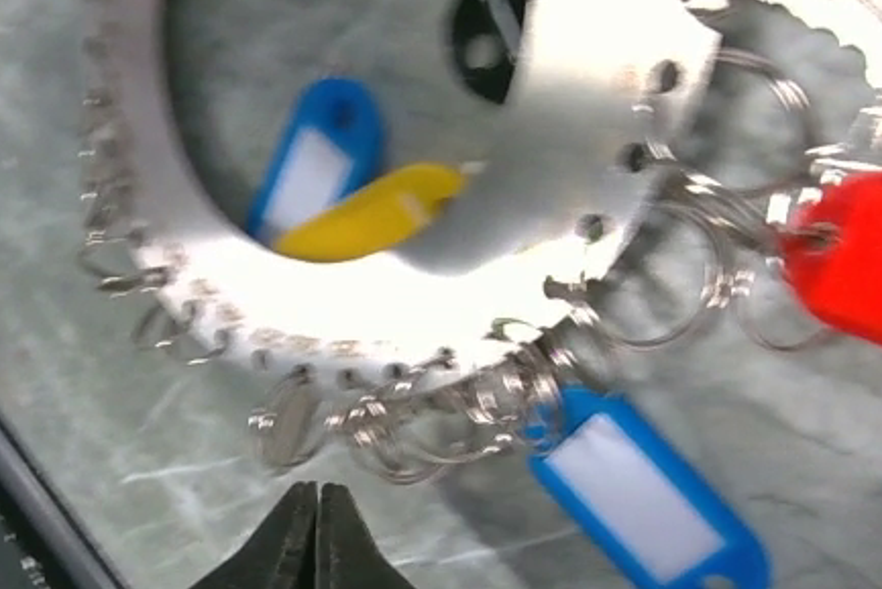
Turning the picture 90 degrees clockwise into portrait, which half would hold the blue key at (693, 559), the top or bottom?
bottom
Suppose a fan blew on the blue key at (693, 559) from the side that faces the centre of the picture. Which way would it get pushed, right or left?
right
